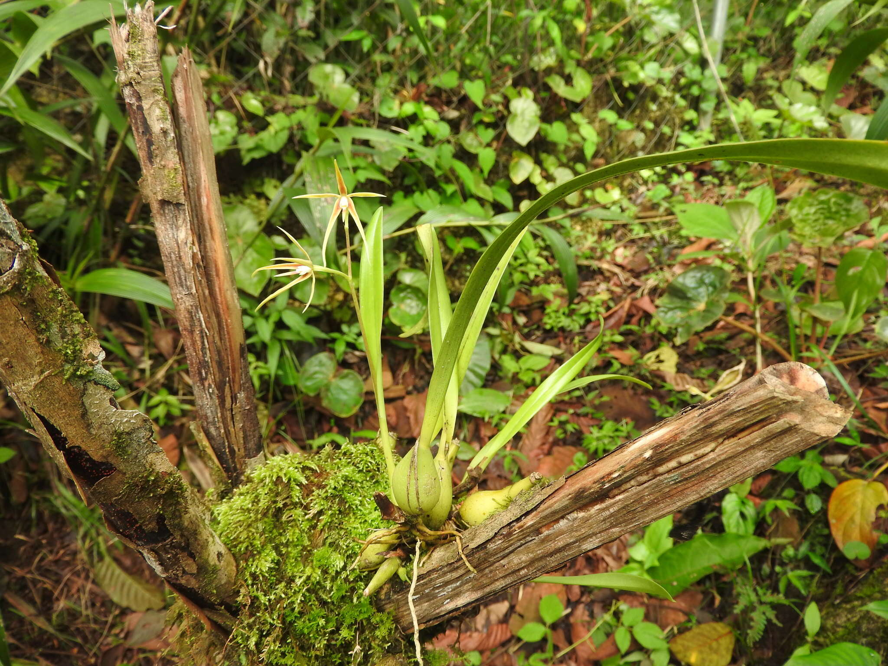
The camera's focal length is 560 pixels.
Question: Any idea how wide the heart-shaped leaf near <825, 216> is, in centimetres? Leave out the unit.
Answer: 5.9

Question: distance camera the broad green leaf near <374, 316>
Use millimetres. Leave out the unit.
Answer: 357

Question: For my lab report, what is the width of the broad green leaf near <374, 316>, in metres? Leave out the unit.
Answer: 0.013

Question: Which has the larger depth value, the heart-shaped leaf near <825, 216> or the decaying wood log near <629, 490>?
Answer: heart-shaped leaf

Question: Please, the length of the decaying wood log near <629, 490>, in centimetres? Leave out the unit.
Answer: 24.7

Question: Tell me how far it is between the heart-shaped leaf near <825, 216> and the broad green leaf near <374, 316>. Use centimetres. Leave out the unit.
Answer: 51.0

